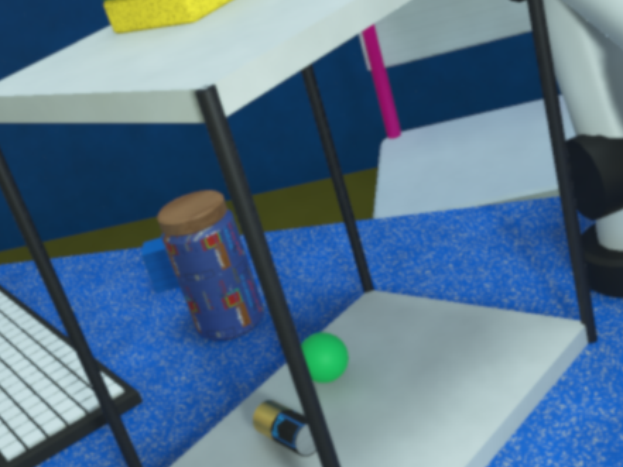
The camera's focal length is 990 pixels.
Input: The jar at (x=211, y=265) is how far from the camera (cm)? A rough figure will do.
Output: 85 centimetres
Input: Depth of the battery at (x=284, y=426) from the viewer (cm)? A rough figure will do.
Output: 67 centimetres
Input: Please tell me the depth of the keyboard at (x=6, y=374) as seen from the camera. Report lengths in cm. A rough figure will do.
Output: 91 centimetres
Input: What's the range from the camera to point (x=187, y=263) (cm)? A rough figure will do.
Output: 85 centimetres
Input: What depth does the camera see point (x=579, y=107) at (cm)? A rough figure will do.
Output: 75 centimetres
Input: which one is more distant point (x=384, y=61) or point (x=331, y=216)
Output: Point (x=331, y=216)
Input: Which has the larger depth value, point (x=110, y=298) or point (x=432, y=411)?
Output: Point (x=110, y=298)
